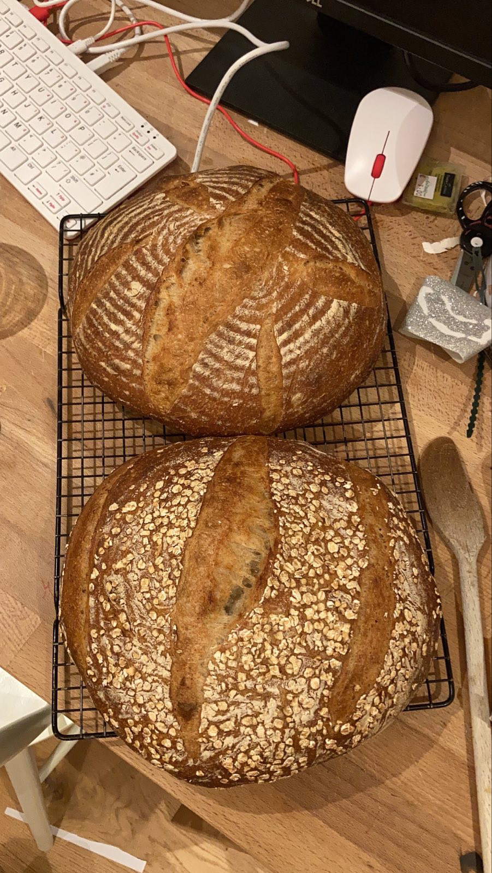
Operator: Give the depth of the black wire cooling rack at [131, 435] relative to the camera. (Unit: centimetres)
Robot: 69.4
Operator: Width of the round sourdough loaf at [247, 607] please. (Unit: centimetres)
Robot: 24.3
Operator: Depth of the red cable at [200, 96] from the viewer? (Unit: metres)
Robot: 0.773
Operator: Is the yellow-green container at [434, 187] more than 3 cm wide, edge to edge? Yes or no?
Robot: yes
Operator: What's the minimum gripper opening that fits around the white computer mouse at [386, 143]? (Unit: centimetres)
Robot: 6.2
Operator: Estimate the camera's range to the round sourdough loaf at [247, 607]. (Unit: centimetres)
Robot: 56.0
